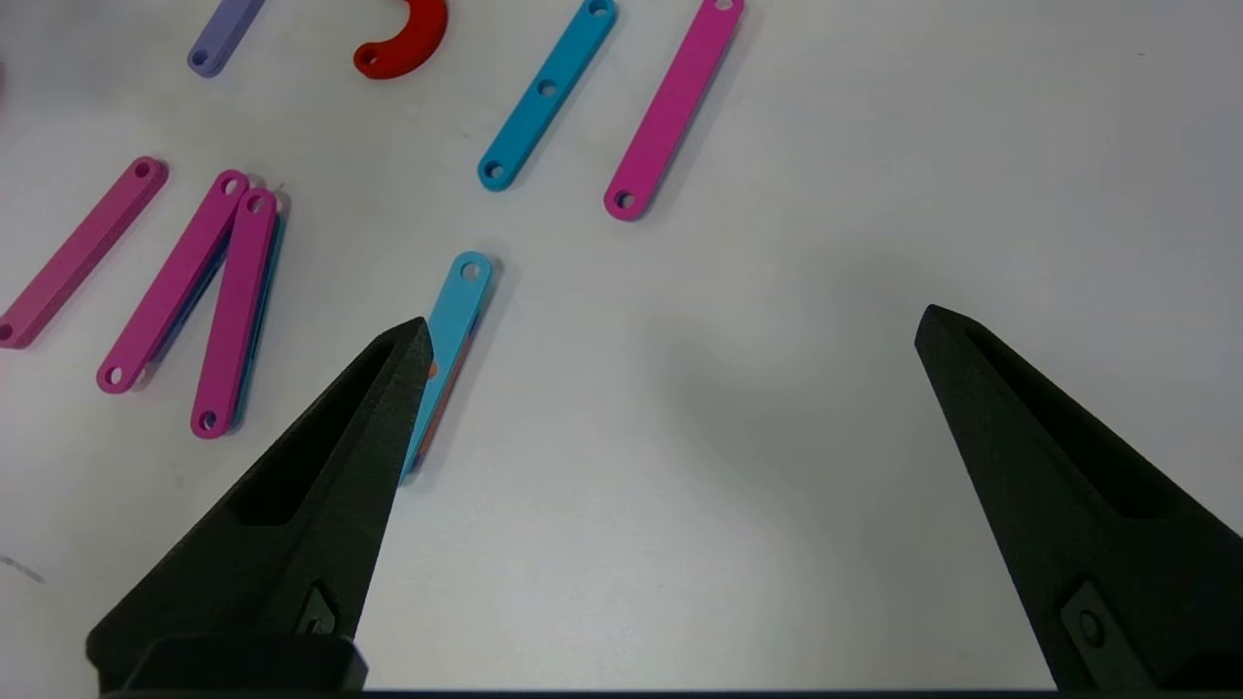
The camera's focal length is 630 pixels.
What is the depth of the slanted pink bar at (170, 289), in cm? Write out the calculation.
Actual span ≈ 12.9 cm
Endpoints: (108, 392), (242, 174)
Span in the image = √((242 - 108)² + (392 - 174)²) = 256 px
Depth = focal length · actual span / span in the image = 630 · 12.9 / 256 = 31.7 cm
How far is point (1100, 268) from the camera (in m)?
0.272
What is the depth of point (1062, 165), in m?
0.283
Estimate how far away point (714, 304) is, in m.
0.292
